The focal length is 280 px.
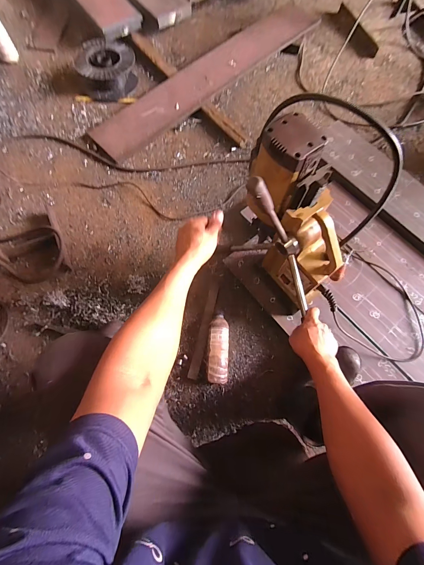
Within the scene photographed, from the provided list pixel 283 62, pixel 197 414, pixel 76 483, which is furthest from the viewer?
pixel 283 62

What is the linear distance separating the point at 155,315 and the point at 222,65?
1.440m

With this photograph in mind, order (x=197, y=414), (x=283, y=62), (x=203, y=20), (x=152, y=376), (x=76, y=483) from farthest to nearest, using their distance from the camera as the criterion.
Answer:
(x=203, y=20), (x=283, y=62), (x=197, y=414), (x=152, y=376), (x=76, y=483)

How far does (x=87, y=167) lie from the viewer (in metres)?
1.184

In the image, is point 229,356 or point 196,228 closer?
point 196,228

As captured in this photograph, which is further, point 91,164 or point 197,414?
point 91,164

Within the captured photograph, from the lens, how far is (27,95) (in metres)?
1.341

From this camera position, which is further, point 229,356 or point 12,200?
point 12,200

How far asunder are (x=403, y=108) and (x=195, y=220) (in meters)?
1.458

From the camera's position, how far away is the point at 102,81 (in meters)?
1.328

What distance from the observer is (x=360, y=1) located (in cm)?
164.1

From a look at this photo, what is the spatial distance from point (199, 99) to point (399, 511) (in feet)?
4.865

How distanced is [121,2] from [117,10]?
0.071 meters

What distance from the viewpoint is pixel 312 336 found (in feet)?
1.846

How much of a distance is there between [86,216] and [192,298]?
0.536 meters

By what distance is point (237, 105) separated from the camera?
4.341 feet

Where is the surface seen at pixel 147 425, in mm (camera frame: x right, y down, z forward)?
(-72, 159, 313)

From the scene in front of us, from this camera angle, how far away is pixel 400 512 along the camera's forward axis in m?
0.298

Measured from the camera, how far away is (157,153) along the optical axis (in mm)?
1227

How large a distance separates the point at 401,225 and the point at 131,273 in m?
0.994

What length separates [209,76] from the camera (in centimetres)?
131.8

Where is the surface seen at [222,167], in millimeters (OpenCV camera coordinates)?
(43, -489, 1201)

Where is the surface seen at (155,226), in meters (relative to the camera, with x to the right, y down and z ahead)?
(-0.219, -0.214, 1.088)
